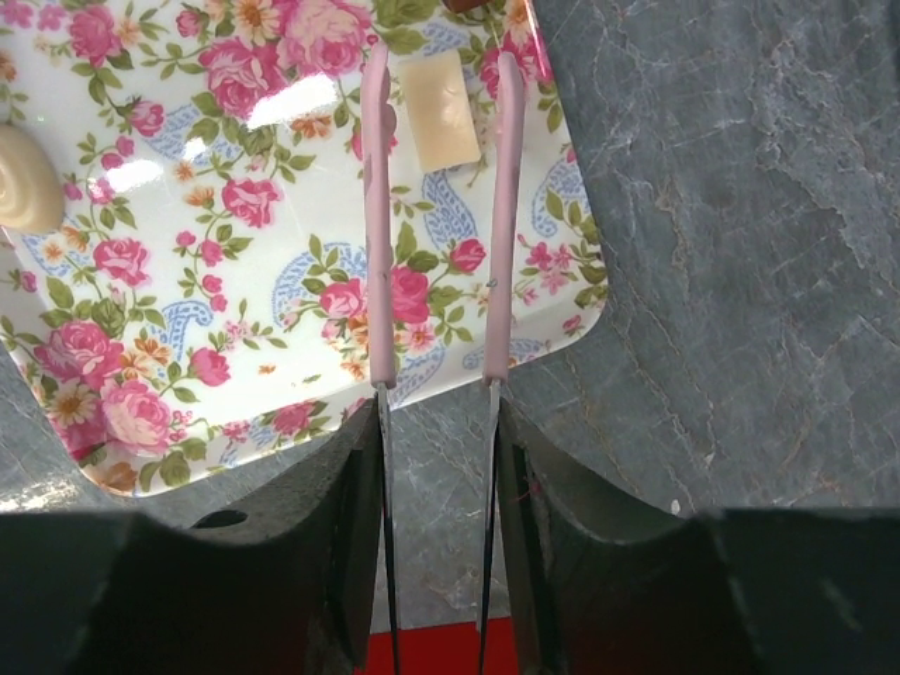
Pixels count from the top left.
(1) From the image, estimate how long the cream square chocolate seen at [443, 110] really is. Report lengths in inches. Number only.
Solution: 1.5
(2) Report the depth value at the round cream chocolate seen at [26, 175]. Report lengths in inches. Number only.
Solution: 7.2
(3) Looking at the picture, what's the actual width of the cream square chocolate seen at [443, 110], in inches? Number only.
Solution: 0.9
